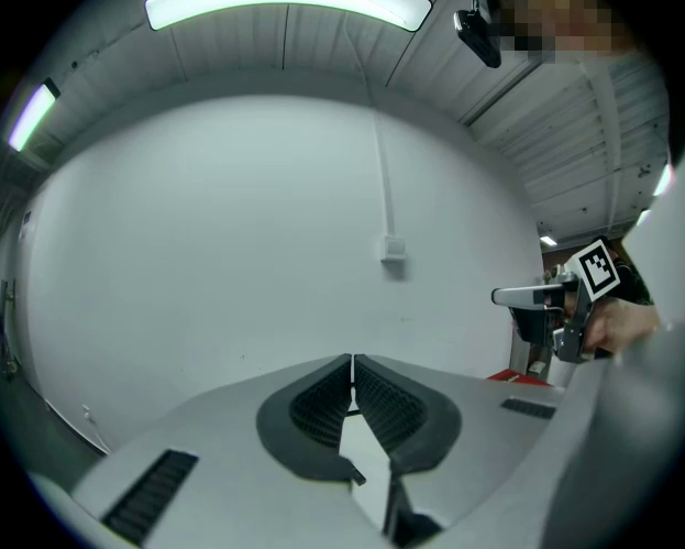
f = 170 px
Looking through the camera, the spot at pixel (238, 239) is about 49.3 centimeters away.
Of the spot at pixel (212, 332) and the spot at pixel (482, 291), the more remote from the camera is the spot at pixel (482, 291).
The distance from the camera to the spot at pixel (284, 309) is 50.8 centimeters.
